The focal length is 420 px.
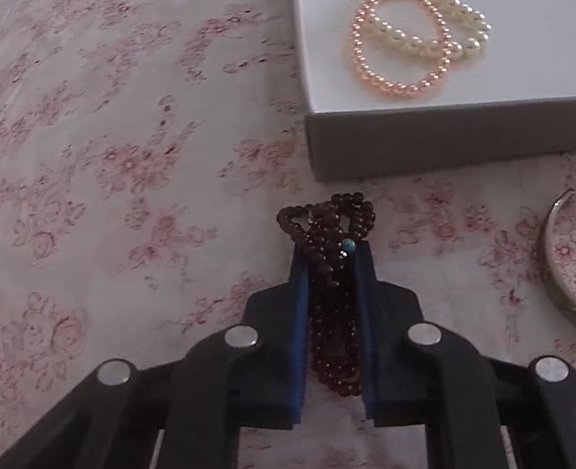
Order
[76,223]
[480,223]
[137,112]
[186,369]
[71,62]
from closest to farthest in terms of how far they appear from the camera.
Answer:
1. [186,369]
2. [480,223]
3. [76,223]
4. [137,112]
5. [71,62]

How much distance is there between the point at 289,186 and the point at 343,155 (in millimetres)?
26

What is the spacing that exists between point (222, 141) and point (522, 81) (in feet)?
0.457

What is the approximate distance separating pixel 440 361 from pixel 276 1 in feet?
0.722

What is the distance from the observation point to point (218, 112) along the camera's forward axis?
0.176 metres

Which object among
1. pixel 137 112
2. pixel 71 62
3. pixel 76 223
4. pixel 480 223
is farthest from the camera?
pixel 71 62

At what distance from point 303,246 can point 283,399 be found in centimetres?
5.5

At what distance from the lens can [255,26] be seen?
20.5cm

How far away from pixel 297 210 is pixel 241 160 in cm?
4.2

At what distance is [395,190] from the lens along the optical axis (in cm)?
14.6

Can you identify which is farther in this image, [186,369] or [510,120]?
[510,120]

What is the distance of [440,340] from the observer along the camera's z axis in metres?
0.074

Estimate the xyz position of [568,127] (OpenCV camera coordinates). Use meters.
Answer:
(0.103, -0.035, 0.124)

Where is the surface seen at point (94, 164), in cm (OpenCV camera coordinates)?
(-8.8, -2.8, 17.2)

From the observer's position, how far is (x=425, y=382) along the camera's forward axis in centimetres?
7.0

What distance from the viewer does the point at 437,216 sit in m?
0.138

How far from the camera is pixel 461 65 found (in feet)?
0.555

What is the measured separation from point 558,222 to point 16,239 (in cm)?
22.0

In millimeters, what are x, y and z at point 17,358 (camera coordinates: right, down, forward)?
(-103, 52, 130)

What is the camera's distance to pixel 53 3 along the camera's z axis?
27.2 centimetres

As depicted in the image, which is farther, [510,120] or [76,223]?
[76,223]

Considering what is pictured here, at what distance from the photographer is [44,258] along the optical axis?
0.493ft

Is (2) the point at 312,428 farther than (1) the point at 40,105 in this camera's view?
No
